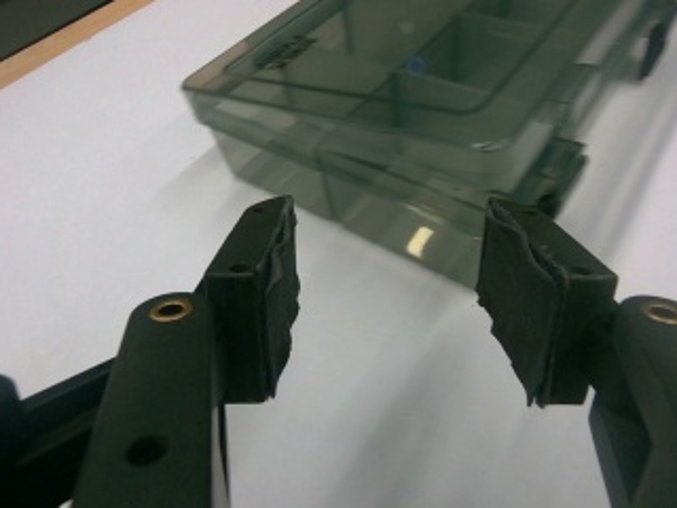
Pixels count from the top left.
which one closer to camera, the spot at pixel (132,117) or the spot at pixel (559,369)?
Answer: The spot at pixel (559,369).
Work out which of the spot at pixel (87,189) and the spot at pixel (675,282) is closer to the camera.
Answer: The spot at pixel (675,282).
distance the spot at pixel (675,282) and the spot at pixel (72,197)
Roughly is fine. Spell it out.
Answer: Twenty-six centimetres.
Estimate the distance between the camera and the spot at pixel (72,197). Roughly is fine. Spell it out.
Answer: Twenty-three centimetres.
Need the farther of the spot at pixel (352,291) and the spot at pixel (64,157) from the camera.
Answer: The spot at pixel (64,157).
